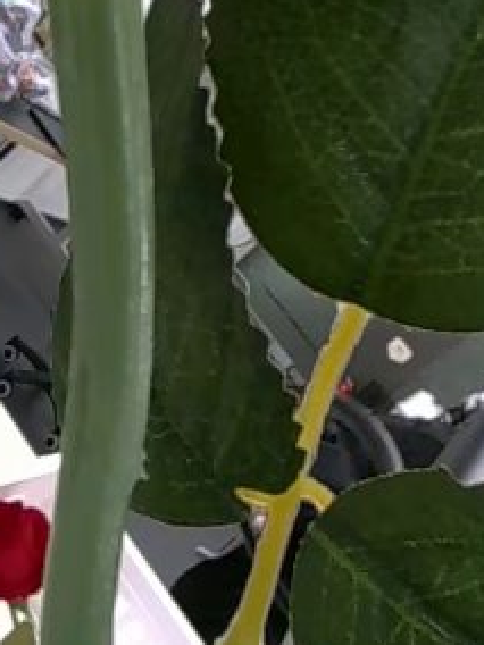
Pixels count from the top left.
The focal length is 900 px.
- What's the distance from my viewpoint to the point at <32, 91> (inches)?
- 88.3 in.
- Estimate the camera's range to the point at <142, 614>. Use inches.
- 30.3 in.
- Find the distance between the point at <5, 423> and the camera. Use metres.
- 0.994 m.
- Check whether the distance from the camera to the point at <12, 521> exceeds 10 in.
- Yep.
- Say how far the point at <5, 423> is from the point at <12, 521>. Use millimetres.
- 347 mm.
